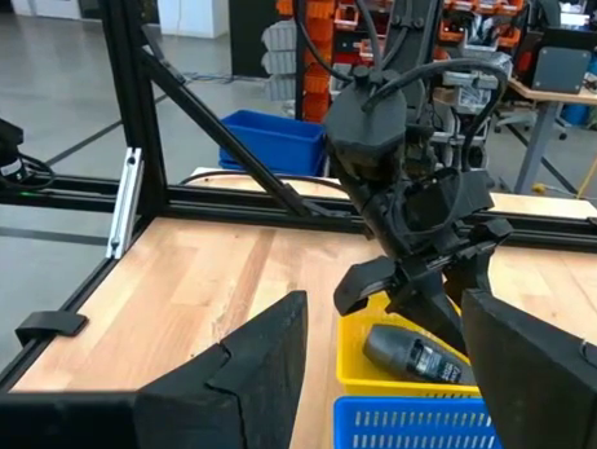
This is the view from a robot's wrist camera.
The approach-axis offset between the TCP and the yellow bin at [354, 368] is 22.3 centimeters.
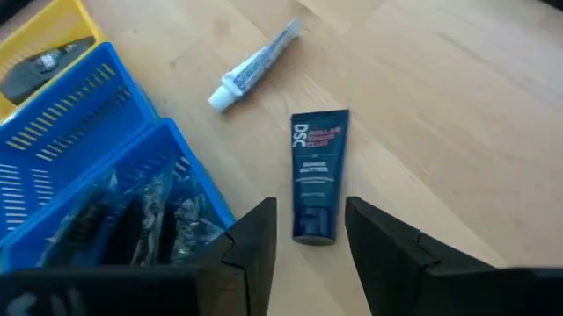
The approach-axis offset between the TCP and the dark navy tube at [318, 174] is 7.7 centimeters.
